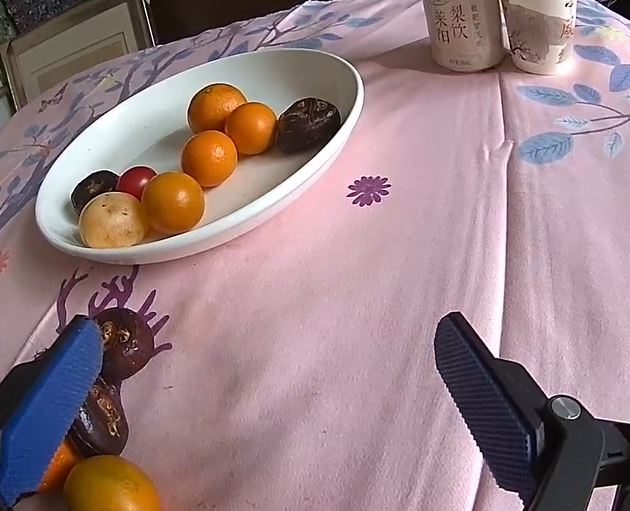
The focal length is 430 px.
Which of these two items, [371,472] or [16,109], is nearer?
[371,472]

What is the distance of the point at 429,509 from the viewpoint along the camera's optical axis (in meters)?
0.128

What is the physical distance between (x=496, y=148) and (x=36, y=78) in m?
1.478

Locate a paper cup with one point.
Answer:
[538, 16]

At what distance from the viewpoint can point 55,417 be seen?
79 millimetres

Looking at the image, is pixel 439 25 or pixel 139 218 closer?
pixel 139 218

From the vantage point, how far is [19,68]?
1.132m

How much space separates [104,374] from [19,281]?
0.497 feet

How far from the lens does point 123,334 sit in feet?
0.620

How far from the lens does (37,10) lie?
112.2 centimetres

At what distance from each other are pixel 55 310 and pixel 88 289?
2.7 centimetres

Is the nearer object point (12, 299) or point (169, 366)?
point (169, 366)

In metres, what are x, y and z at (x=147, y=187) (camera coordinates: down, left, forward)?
(-0.038, 0.095, 0.231)

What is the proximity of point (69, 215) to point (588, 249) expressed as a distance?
1.068ft

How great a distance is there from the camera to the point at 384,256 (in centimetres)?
21.3

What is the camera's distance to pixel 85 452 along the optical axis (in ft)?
0.476

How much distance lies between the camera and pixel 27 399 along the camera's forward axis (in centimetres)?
7.0

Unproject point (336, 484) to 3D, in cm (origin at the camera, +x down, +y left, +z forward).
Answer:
(8.5, -1.0, 14.4)
